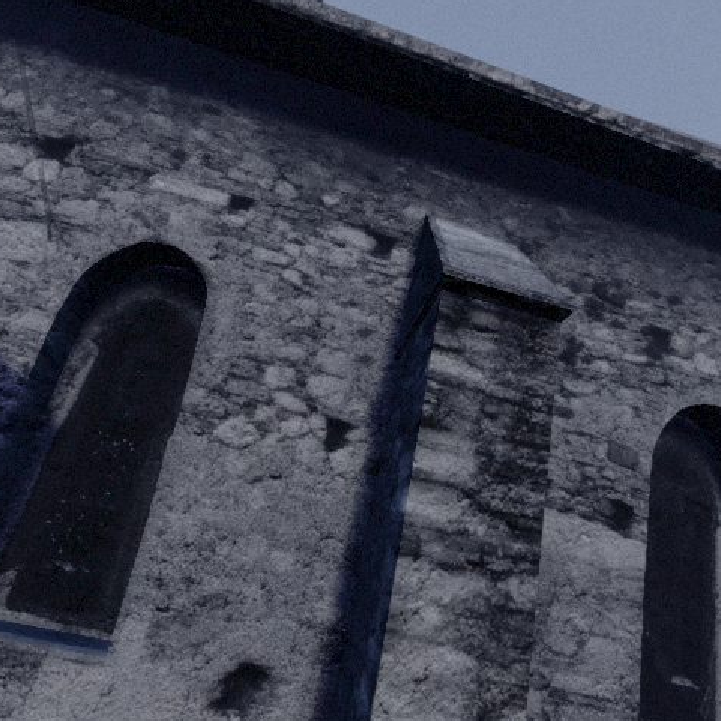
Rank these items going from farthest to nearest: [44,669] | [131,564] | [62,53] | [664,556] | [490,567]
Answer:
[62,53] > [664,556] > [131,564] > [44,669] > [490,567]

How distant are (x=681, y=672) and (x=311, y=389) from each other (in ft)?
11.6

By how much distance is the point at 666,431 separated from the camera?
397cm

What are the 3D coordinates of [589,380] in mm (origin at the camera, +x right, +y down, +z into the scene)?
(1781, 165, 3627)

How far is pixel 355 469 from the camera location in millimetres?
3196

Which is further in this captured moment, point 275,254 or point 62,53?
point 62,53

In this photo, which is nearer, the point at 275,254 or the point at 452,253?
the point at 452,253

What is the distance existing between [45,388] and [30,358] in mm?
264

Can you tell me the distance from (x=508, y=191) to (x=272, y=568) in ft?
11.3

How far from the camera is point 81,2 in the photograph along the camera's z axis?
13.5 feet

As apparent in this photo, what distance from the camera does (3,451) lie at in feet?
10.1

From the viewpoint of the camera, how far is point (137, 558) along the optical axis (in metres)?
2.87

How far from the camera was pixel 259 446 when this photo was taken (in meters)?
3.17

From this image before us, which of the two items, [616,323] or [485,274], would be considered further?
[616,323]

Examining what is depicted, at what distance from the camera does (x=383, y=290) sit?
3.66 meters

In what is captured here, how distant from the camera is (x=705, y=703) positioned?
3.29 meters

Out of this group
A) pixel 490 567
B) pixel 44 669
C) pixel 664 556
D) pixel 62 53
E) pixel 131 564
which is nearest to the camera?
pixel 490 567

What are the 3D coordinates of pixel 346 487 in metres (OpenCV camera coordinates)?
(-0.09, 0.85, 3.15)

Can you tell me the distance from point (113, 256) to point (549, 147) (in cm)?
353

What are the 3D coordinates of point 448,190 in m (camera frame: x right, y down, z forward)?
(0.73, -1.37, 4.03)

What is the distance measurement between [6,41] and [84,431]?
2979 mm

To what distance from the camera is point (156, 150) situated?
12.5 ft

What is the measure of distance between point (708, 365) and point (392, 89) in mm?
3393
